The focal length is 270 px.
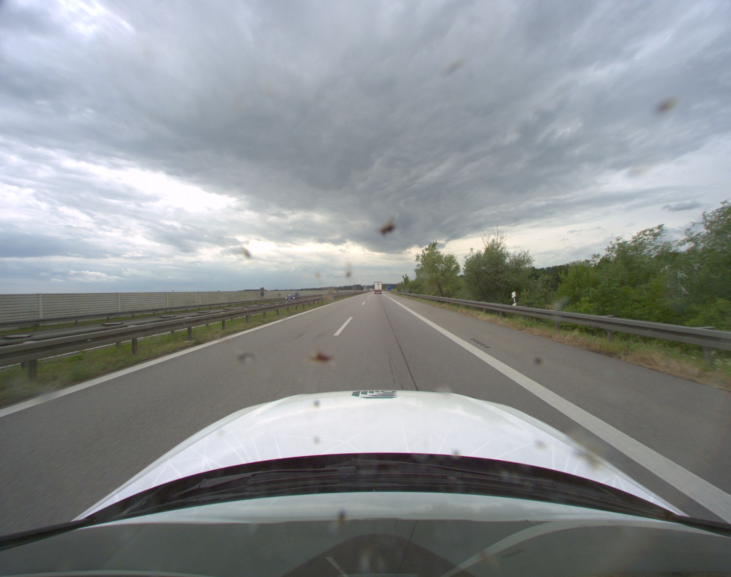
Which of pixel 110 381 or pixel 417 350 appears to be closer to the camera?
pixel 110 381

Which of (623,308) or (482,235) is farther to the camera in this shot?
(482,235)

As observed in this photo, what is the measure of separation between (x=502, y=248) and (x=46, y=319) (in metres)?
30.1

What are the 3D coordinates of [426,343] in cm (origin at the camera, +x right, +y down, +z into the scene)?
(152, 150, 741)

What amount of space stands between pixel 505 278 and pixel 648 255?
7.78 meters

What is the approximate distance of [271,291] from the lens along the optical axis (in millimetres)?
53689

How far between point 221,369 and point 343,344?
3063 millimetres

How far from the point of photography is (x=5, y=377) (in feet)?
16.2

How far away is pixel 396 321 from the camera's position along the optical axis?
12.7 metres

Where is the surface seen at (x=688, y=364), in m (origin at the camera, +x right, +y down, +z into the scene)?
(5.42, 1.31, 4.67)

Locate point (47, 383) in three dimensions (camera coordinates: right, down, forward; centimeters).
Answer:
(-536, 158, 454)

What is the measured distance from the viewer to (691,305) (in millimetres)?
8427

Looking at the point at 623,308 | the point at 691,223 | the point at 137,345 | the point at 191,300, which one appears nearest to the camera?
the point at 137,345

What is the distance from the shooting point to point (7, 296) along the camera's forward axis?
1530cm

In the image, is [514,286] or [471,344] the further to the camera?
[514,286]

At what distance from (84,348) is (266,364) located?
3480 millimetres

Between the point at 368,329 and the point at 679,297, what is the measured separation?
10.8m

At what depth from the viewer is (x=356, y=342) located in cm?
780

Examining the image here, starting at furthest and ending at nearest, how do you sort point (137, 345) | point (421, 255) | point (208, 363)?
1. point (421, 255)
2. point (137, 345)
3. point (208, 363)

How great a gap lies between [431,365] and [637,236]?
1480 cm

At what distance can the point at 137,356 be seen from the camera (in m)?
6.34

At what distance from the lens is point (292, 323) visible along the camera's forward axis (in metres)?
12.6

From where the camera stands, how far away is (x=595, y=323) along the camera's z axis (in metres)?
6.92
